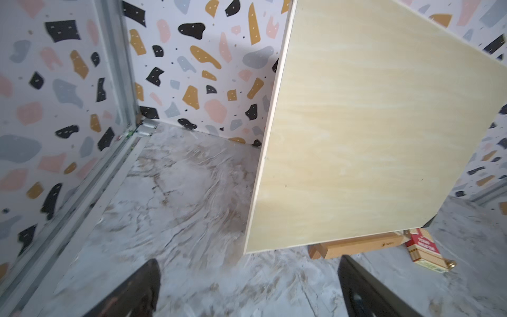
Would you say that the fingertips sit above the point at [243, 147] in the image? no
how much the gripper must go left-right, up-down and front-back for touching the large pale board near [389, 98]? right by 171 millimetres; up by 56 millimetres; forward by 167 millimetres
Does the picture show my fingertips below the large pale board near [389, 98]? yes
